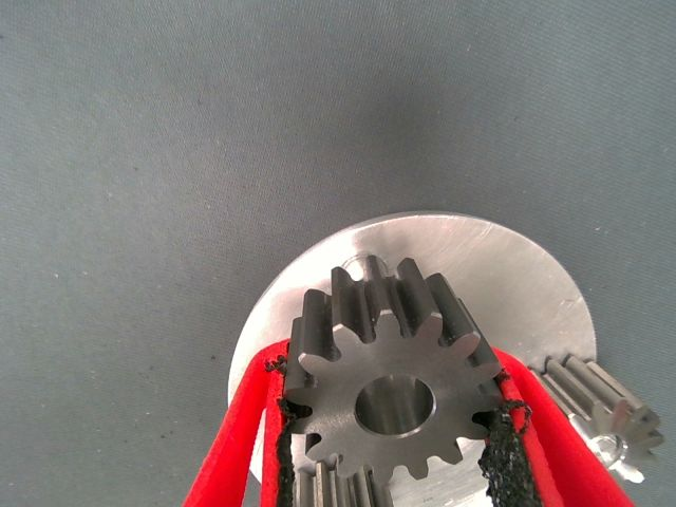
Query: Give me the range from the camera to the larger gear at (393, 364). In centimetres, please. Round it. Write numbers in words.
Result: Eight centimetres
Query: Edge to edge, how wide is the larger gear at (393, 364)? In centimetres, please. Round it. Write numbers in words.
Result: Four centimetres
